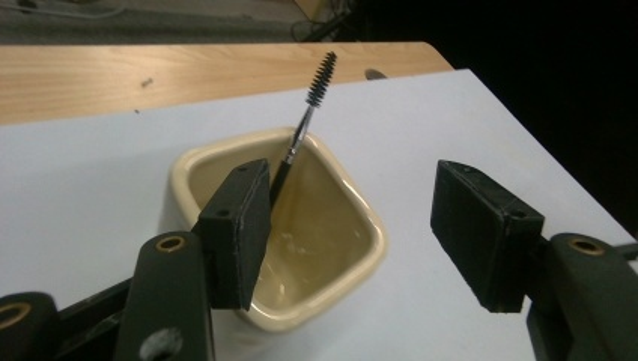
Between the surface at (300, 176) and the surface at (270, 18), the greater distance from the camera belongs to the surface at (270, 18).
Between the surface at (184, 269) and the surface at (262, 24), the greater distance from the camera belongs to the surface at (262, 24).
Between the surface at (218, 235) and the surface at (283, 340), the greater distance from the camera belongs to the surface at (283, 340).
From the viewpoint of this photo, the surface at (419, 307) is 27 centimeters away.
